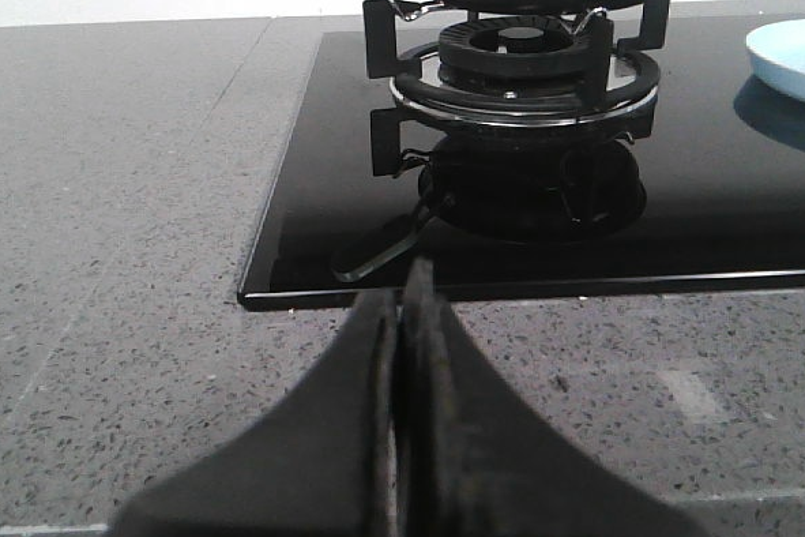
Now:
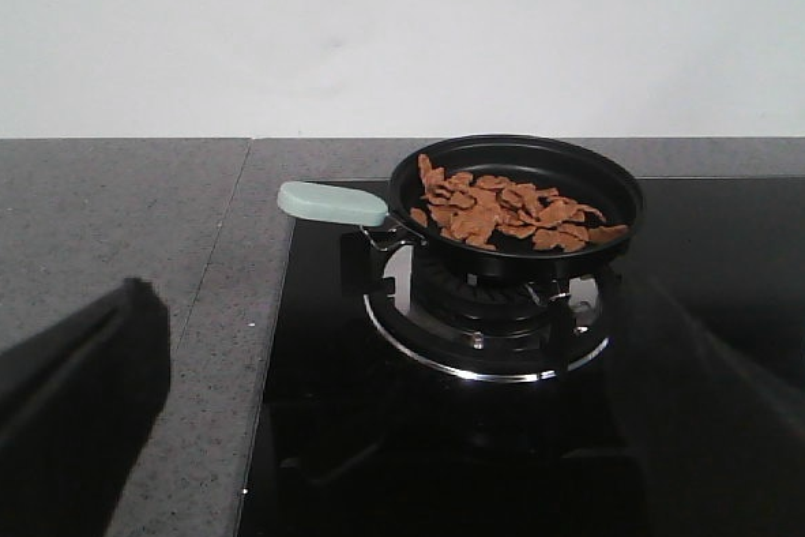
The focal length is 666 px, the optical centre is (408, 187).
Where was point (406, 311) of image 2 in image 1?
[436, 85]
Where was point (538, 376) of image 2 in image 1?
[575, 120]
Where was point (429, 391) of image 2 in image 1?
[461, 136]
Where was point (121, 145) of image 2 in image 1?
[145, 24]
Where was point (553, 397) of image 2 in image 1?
[593, 134]
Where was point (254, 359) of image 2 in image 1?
[279, 129]
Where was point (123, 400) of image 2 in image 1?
on the gripper
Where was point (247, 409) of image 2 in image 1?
[273, 155]
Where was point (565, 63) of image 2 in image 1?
out of view
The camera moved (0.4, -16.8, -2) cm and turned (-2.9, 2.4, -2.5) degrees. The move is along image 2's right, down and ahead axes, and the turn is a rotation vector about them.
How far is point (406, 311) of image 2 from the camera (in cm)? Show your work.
Same point in image 1: (436, 85)
Lens distortion: small
With the camera's turn undone = (436, 85) rotated by (2.9, -2.4, 2.5) degrees = (413, 51)
Disparity in y = 51 - 311 = -260 px
Pixels from centre = 51 - 187 = -136 px
Depth = (focal length * move down - pixels from centre * move ahead) / disparity = (666 * (-16.8) - (-136) * (-2)) / (-260) = (-11188.8 - 272) / (-260) = -11460.8 / (-260) = 44.1 cm
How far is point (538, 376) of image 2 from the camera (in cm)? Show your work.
Same point in image 1: (575, 120)
Lens distortion: small
With the camera's turn undone = (575, 120) rotated by (2.9, -2.4, 2.5) degrees = (550, 93)
Disparity in y = 93 - 376 = -283 px
Pixels from centre = 93 - 187 = -94 px
Depth = (focal length * move down - pixels from centre * move ahead) / disparity = (666 * (-16.8) - (-94) * (-2)) / (-283) = (-11188.8 - 188) / (-283) = -11376.8 / (-283) = 40.2 cm
